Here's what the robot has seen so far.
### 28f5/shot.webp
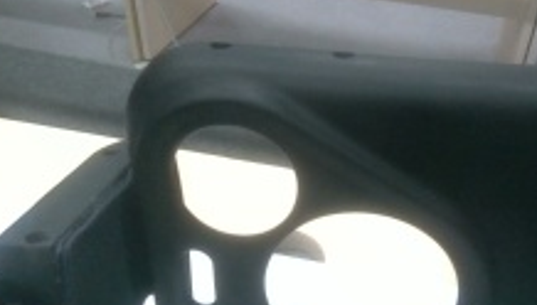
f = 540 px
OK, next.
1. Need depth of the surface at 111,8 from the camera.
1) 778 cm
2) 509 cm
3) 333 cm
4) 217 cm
4
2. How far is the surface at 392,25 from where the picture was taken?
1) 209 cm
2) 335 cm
1
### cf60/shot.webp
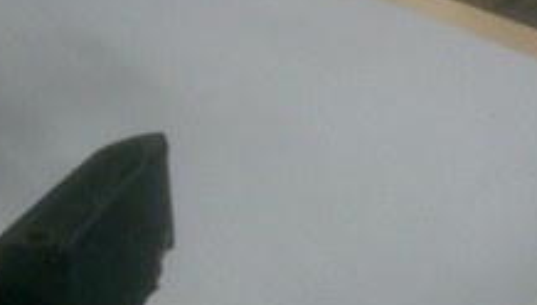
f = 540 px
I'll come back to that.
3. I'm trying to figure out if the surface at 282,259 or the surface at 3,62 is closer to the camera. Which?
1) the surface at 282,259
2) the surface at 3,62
1
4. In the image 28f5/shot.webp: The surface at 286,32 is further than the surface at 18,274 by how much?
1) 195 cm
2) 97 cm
1
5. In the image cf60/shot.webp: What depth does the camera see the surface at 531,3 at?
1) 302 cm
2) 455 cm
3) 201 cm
3
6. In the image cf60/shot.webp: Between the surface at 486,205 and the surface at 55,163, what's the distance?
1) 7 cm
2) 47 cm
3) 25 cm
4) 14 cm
3
